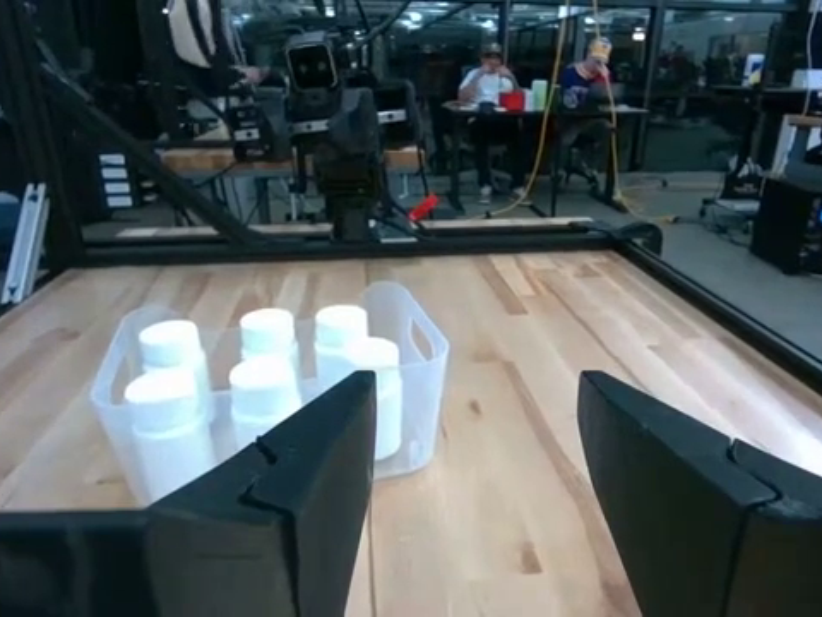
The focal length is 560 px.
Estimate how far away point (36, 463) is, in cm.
35.8
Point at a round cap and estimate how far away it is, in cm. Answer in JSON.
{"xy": [172, 336], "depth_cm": 29.3}
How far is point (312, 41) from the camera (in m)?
0.53
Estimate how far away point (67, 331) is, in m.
0.54
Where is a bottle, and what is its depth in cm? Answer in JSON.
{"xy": [172, 436], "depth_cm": 28.2}
